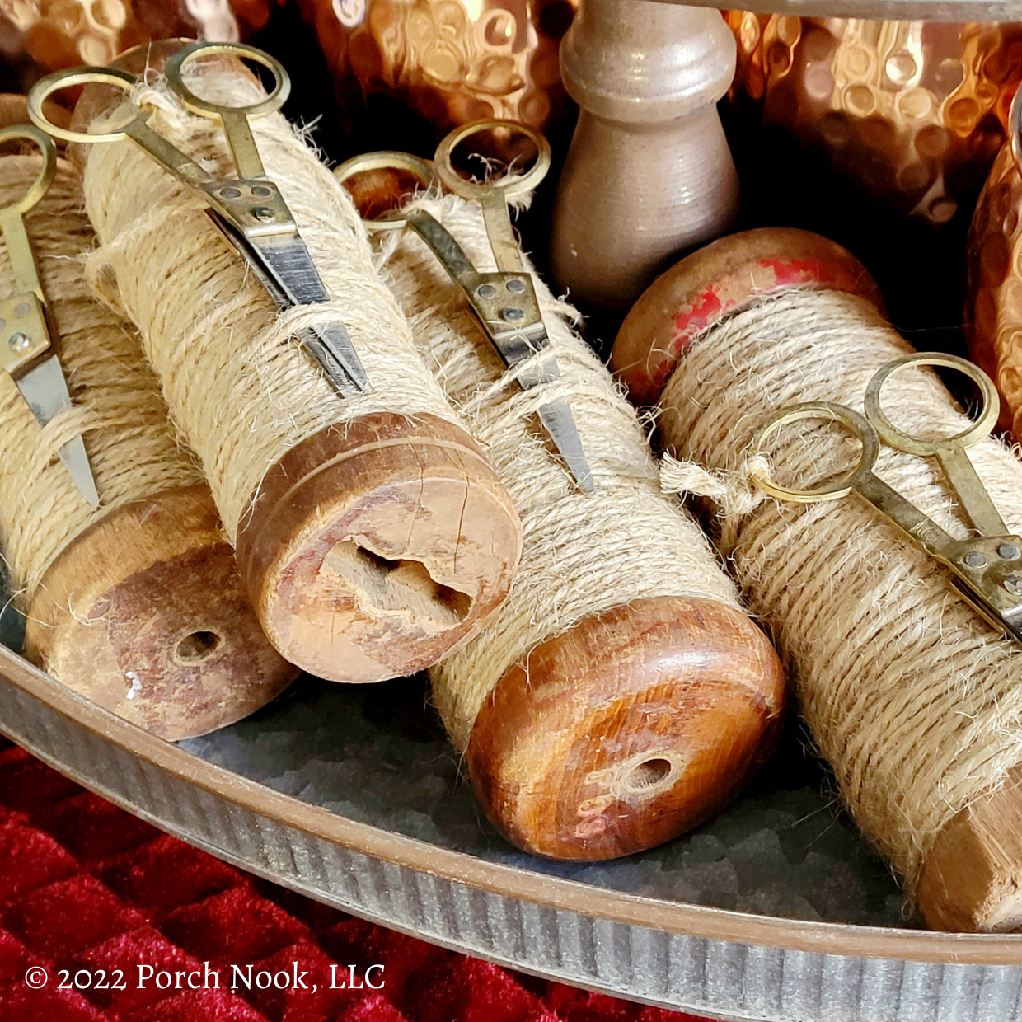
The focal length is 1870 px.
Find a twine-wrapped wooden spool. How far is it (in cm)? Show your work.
Pixel: (587, 605)
Edges: (454, 196), (663, 840)
Size in pixels = √((663 − 454)² + (840 − 196)²) = 677 px
Actual size ≈ 14.8 cm
Depth = focal length × actual size / size in pixels = 1870 × 14.8 / 677 = 40.9 cm
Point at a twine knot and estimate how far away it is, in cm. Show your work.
Pixel: (716, 484)
Edges: (660, 474), (766, 494)
Size in pixels = √((766 − 660)² + (494 − 474)²) = 108 px
Actual size ≈ 2.5 cm
Depth = focal length × actual size / size in pixels = 1870 × 2.5 / 108 = 43.3 cm
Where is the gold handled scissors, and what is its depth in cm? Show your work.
Pixel: (490, 289)
Edges: (438, 148), (592, 489)
Size in pixels = √((592 − 438)² + (489 − 148)²) = 374 px
Actual size ≈ 8.9 cm
Depth = focal length × actual size / size in pixels = 1870 × 8.9 / 374 = 44.5 cm
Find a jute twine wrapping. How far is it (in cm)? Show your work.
Pixel: (536, 482)
Edges: (447, 196), (594, 613)
Size in pixels = √((594 − 447)² + (613 − 196)²) = 442 px
Actual size ≈ 10.0 cm
Depth = focal length × actual size / size in pixels = 1870 × 10.0 / 442 = 42.3 cm
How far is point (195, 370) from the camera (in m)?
0.409
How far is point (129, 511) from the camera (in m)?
0.415
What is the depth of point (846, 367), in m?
0.442
